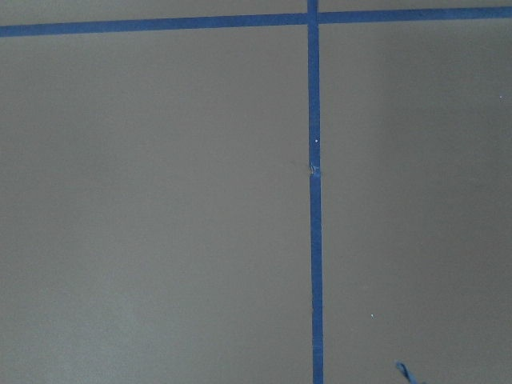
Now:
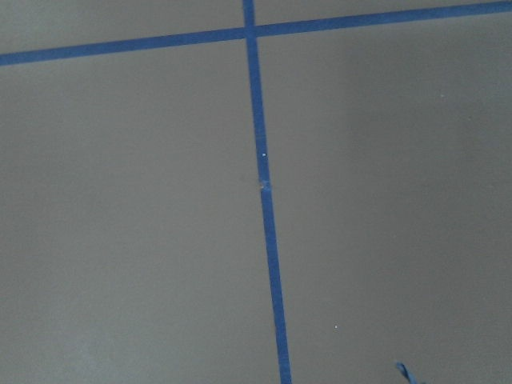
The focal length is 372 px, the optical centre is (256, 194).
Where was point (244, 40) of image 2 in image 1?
[305, 26]
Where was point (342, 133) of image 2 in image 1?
[396, 125]
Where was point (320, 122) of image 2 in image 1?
[374, 113]
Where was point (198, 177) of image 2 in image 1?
[249, 157]
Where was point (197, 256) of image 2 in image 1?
[242, 234]
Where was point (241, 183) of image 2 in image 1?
[291, 167]
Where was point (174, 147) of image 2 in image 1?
[229, 127]
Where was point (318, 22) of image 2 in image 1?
[382, 12]
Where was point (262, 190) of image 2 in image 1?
[311, 176]
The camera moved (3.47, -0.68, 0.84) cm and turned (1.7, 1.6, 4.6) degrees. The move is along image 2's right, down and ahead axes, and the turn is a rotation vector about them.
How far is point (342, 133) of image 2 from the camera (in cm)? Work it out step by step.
Same point in image 1: (396, 125)
Lens distortion: small
Corrected for the turn = (396, 125) rotated by (-1.7, -1.6, -4.6) degrees = (378, 127)
Parallax in x = 378 - 342 = 36 px
Pixels from centre = 378 - 256 = 122 px
Depth = (focal length * move right - pixels from centre * move ahead) / parallax = (372 * 3.47 - 122 * 0.84) / 36 = (1290.84 - 102.48) / 36 = 1188.36 / 36 = 33.0 cm
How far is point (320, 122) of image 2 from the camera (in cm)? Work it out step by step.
Same point in image 1: (374, 113)
Lens distortion: small
Corrected for the turn = (374, 113) rotated by (-1.7, -1.6, -4.6) degrees = (356, 116)
Parallax in x = 356 - 320 = 36 px
Pixels from centre = 356 - 256 = 100 px
Depth = (focal length * move right - pixels from centre * move ahead) / parallax = (372 * 3.47 - 100 * 0.84) / 36 = (1290.84 - 84) / 36 = 1206.84 / 36 = 33.5 cm
